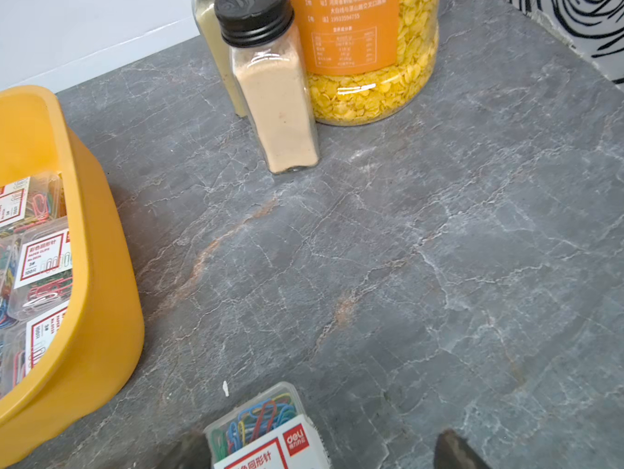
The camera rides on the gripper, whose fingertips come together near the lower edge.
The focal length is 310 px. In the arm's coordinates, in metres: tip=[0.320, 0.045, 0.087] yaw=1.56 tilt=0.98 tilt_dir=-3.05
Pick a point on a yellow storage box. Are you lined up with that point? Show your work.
Yellow storage box: pixel (5, 140)
Spot straight below the gripper: (346, 450)
Error right in the picture ≈ -0.262 m
Error up in the picture ≈ 0.201 m
Picture right, in the arm's axes = (cos(yaw), sin(yaw)) = (cos(1.56), sin(1.56)) = (0.011, 1.000)
Picture up, in the arm's axes = (-sin(yaw), cos(yaw)) = (-1.000, 0.011)
Move = error right × picture right + error up × picture up = -0.262 × (0.011, 1.000) + 0.201 × (-1.000, 0.011) = (-0.204, -0.260) m
New position = tip + move = (0.320, 0.045) + (-0.204, -0.260) = (0.116, -0.215) m
Distance to move = √((-0.204)² + (-0.260)²) = 0.330 m
Lined up (within 0.02 m)? 0.330 ≥ 0.02, so no
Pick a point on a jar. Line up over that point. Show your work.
Jar: pixel (369, 72)
Spot straight below the gripper: (346, 450)
Error right in the picture ≈ 0.028 m
Error up in the picture ≈ 0.220 m
Picture right, in the arm's axes = (cos(yaw), sin(yaw)) = (cos(1.56), sin(1.56)) = (0.011, 1.000)
Picture up, in the arm's axes = (-sin(yaw), cos(yaw)) = (-1.000, 0.011)
Move = error right × picture right + error up × picture up = 0.028 × (0.011, 1.000) + 0.220 × (-1.000, 0.011) = (-0.220, 0.030) m
New position = tip + move = (0.320, 0.045) + (-0.220, 0.030) = (0.100, 0.075) m
Distance to move = √((-0.220)² + 0.030²) = 0.222 m
Lined up to begin with (within 0.02 m)? 0.222 ≥ 0.02, so no
